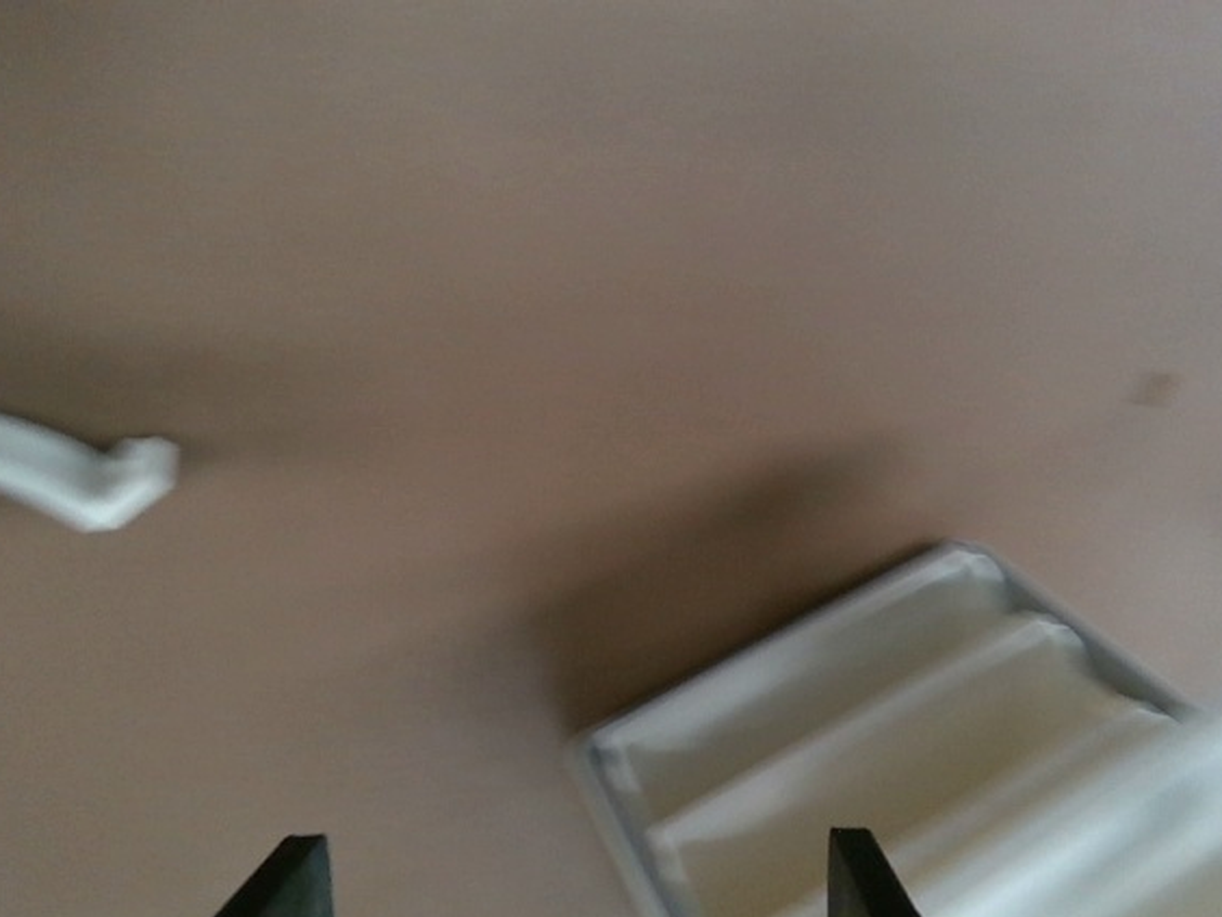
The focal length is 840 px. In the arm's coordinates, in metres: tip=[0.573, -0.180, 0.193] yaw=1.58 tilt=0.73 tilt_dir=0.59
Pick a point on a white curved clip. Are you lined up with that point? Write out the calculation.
White curved clip: pixel (40, 467)
Spot straight below the gripper: (359, 397)
Offset right in the image ≈ -0.098 m
Offset up in the image ≈ 0.010 m (measured in the arm's xy plane; from this camera angle, the point appears below the landing spot)
Image right, in the arm's axes = (cos(yaw), sin(yaw)) = (cos(1.58), sin(1.58)) = (-0.009, 1.000)
Image up, in the arm's axes = (-sin(yaw), cos(yaw)) = (-1.000, -0.009)
Move = offset right * image right + offset up * image up = -0.098 * (-0.009, 1.000) + 0.010 * (-1.000, -0.009) = (-0.009, -0.098) m
Goal = tip + move = (0.573, -0.180) + (-0.009, -0.098) = (0.564, -0.278) m
Distance to move = sqrt((-0.009)^2 + (-0.098)^2) = 0.098 m
Lined up (within 0.02 m)? 0.098 >= 0.02, so no
